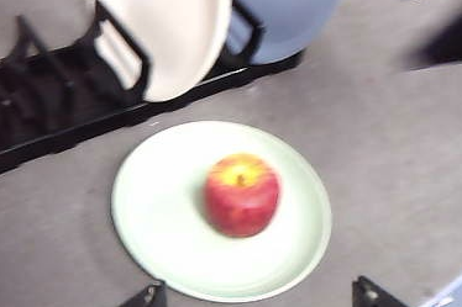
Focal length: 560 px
Prompt: Ignore everything else; how wide is the apple at <242, 186>?
A. 67 mm
B. 24 mm
C. 40 mm
D. 14 mm
Response: A

Prompt: What distance is there between the rack at <58, 106> and the green plate at <166, 232>?
A. 166 mm
B. 248 mm
Response: A

Prompt: How wide does the green plate at <166, 232> measure?
A. 109 mm
B. 203 mm
Response: B

